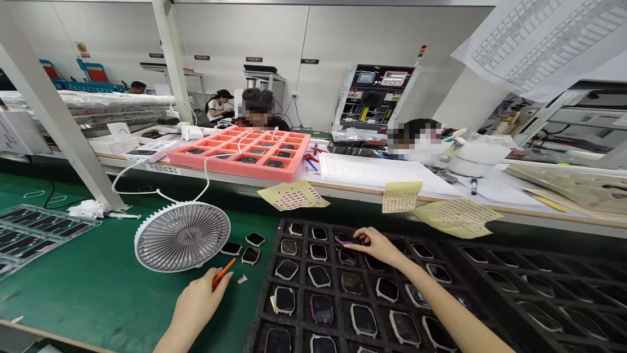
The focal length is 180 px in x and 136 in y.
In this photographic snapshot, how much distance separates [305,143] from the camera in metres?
0.570

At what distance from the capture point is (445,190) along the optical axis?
476 mm

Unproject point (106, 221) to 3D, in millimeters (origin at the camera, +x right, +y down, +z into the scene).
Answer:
(-602, 179, 425)

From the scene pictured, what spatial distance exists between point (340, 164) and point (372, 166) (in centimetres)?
8.7

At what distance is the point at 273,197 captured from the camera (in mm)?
460

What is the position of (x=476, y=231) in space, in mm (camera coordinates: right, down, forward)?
(368, 166, 510)

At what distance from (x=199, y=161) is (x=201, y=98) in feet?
11.548

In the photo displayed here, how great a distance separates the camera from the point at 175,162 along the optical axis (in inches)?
15.27

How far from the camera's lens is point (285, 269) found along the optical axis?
1.330 ft

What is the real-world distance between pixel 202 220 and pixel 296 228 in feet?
0.897

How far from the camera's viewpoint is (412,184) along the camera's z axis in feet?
1.356

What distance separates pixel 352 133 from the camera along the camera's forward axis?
63.9cm

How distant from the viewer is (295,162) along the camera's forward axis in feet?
1.366

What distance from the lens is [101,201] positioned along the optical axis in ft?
1.431

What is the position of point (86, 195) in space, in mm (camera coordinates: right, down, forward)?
(-747, 89, 461)

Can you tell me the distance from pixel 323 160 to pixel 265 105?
641mm

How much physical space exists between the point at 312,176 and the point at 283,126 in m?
1.030
